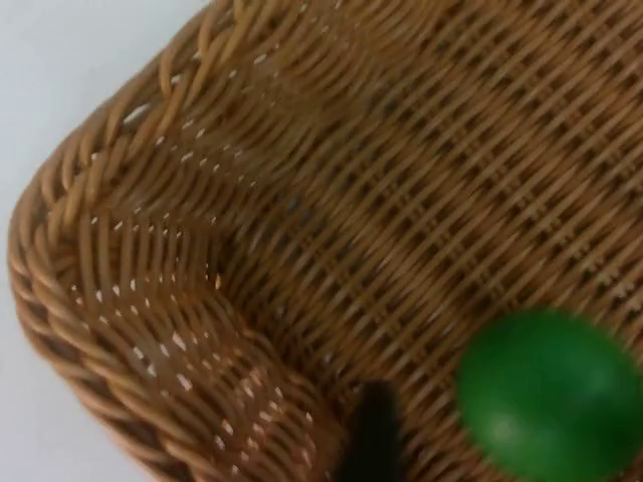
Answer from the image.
Operator: From this vantage point, how far off is the ball near (551, 394)? Report lengths in meters. No need to be exact.
Robot: 0.16 metres
Operator: Depth estimate for the point at (288, 84), please. Report lengths in meters. No need to be exact.
Robot: 0.18 metres
Operator: ok so the point at (359, 338) and the point at (165, 412), which one is further away from the camera in this shot
Robot: the point at (359, 338)
